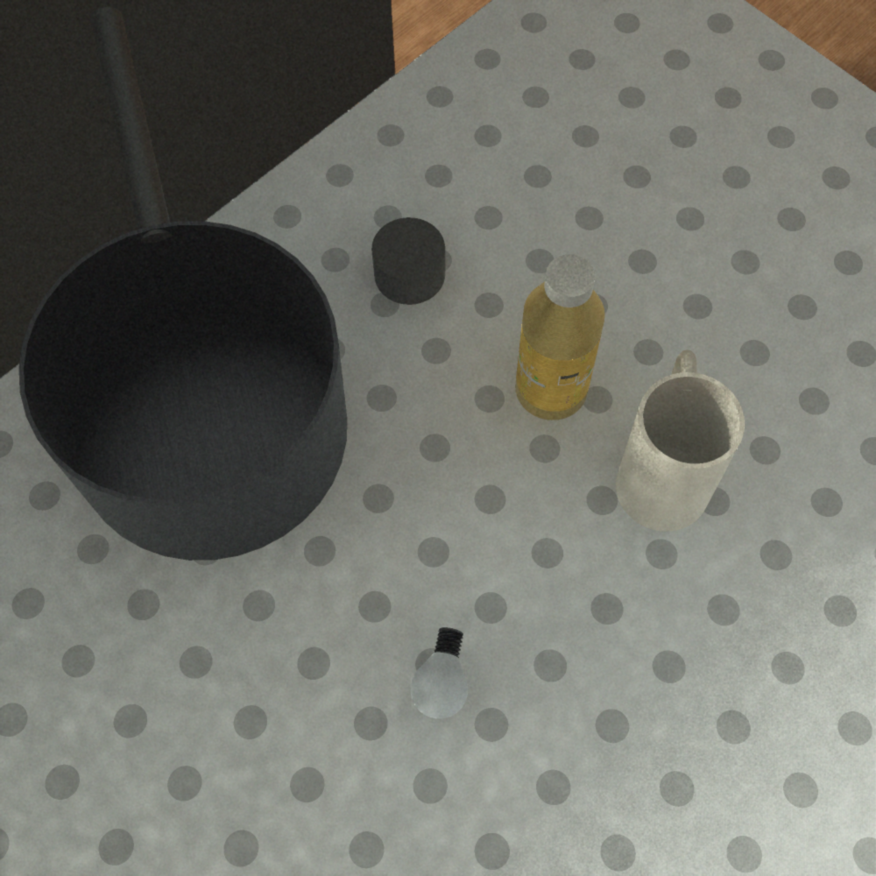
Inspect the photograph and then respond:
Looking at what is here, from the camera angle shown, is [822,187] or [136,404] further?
[822,187]

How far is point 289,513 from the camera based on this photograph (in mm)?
824

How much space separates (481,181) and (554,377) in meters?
0.220

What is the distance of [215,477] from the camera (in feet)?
2.832

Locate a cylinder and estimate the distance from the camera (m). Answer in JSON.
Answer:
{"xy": [408, 260], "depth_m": 0.898}

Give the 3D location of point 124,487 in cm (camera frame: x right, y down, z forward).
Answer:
(-21.7, 3.4, 86.1)

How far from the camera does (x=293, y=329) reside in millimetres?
903

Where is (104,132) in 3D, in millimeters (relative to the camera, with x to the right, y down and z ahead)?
(-347, -318, 1293)

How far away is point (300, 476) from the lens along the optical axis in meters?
0.790

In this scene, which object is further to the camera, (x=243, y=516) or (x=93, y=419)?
(x=93, y=419)

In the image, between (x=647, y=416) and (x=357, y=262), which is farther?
(x=357, y=262)

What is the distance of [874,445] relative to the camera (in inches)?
34.40

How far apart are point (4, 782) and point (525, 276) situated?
19.77 inches

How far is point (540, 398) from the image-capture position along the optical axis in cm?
85.6

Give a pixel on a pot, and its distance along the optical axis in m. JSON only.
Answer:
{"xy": [185, 367], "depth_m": 0.899}

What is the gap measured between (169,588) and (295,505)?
0.104m

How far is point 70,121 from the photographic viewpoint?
4.082 ft

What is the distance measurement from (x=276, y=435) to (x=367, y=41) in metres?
0.817

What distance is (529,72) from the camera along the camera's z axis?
3.319ft
